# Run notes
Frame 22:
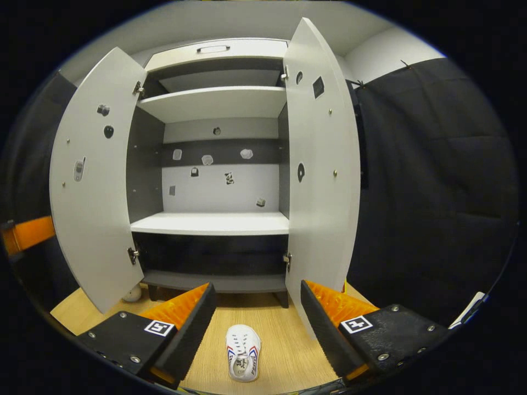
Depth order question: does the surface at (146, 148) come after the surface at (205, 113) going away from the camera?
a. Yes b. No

b. No

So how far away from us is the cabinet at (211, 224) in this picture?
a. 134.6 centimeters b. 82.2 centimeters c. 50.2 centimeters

c. 50.2 centimeters

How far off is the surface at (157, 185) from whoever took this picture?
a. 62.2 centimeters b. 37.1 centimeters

a. 62.2 centimeters

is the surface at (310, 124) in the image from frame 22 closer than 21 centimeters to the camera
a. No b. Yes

a. No

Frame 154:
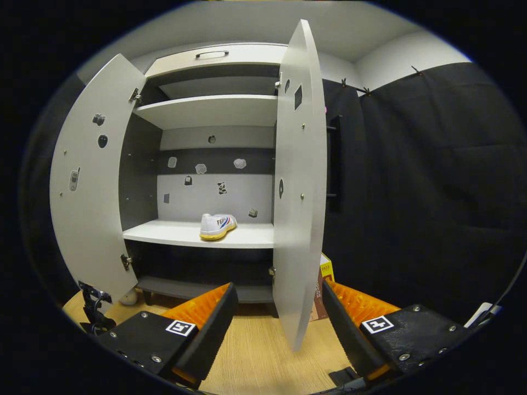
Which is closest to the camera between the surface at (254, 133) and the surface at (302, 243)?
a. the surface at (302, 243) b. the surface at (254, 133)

a. the surface at (302, 243)

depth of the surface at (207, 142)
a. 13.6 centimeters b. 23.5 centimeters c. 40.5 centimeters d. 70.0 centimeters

d. 70.0 centimeters

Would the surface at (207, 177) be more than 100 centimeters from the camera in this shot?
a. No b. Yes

a. No

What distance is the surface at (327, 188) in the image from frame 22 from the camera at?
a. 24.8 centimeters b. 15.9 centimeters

a. 24.8 centimeters

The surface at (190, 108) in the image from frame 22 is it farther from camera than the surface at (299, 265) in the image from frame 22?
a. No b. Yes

b. Yes

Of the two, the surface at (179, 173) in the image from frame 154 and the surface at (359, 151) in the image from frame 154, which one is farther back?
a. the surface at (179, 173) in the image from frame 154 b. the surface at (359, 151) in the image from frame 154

b. the surface at (359, 151) in the image from frame 154

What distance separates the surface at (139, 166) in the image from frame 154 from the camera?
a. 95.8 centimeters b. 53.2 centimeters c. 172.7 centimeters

b. 53.2 centimeters

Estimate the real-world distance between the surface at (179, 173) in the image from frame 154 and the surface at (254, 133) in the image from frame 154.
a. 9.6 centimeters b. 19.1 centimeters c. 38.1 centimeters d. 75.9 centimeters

c. 38.1 centimeters

